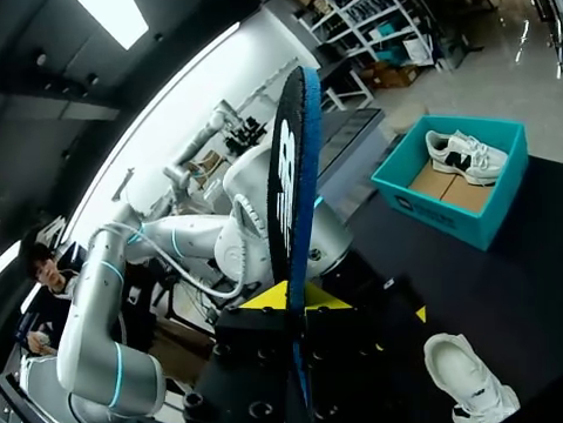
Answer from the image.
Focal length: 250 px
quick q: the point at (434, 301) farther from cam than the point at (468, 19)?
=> No.
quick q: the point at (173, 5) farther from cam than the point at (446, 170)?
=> Yes.
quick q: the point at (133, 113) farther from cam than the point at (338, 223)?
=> Yes.
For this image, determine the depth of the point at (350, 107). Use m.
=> 3.60 m.
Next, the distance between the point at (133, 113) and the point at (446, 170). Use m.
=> 4.84 m.
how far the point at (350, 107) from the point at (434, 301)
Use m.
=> 3.73 m.
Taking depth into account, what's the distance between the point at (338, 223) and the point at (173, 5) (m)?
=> 4.39 m.
